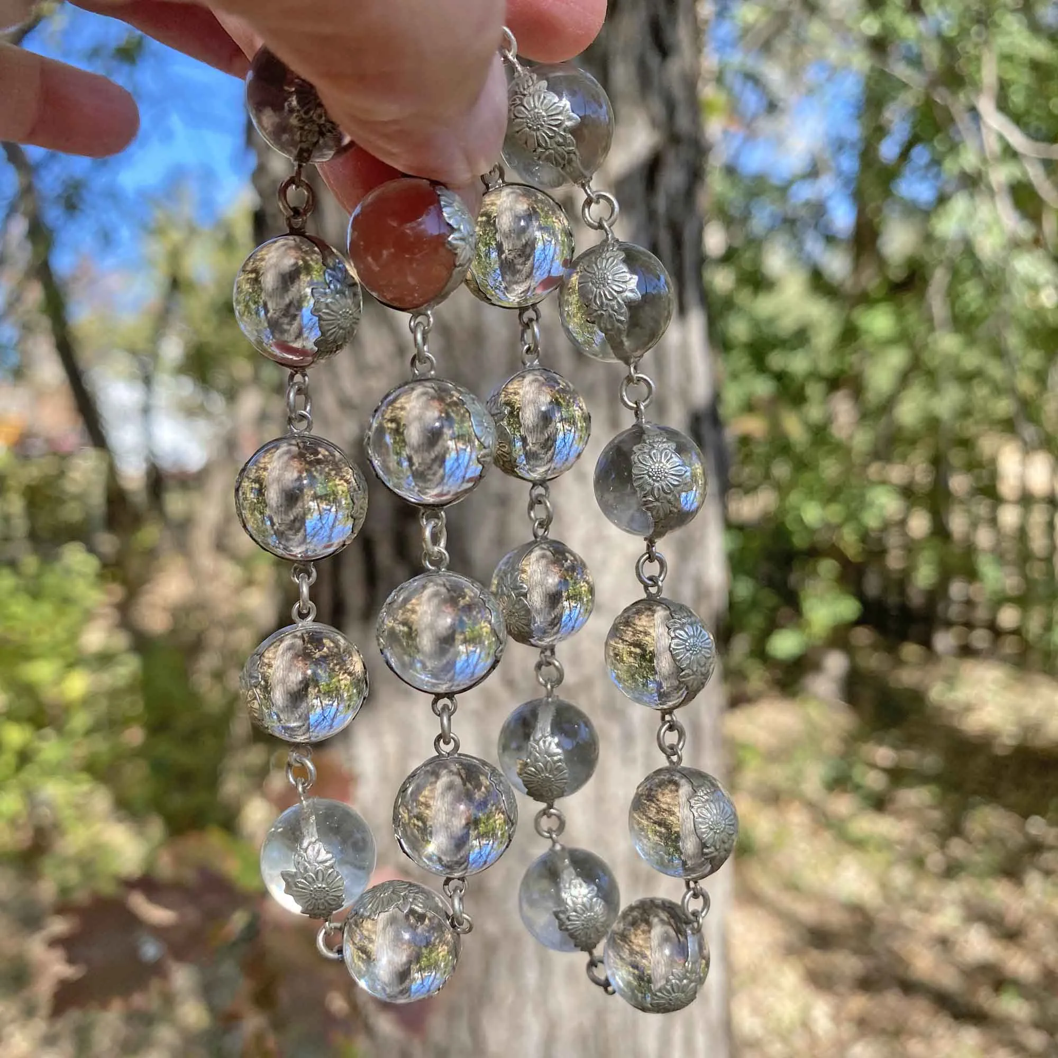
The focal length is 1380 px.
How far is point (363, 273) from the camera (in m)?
0.163
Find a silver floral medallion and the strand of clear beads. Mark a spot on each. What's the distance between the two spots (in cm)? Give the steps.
Silver floral medallion: pixel (543, 122), depth ~ 17.5 cm
Strand of clear beads: pixel (648, 512), depth ~ 17.8 cm
Gap across the image ~ 5.1 cm
Depth gap = 17.8 - 17.5 = 0.3 cm
Straight-line distance = sqrt(gap across the image**2 + depth gap**2) = sqrt(5.1**2 + 0.3**2) = 5.1 cm
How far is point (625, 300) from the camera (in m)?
0.175
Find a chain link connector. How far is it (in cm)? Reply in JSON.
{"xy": [422, 344], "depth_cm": 16.7}
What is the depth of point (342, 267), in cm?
16.6
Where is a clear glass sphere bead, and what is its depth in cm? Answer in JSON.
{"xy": [296, 300], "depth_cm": 16.2}
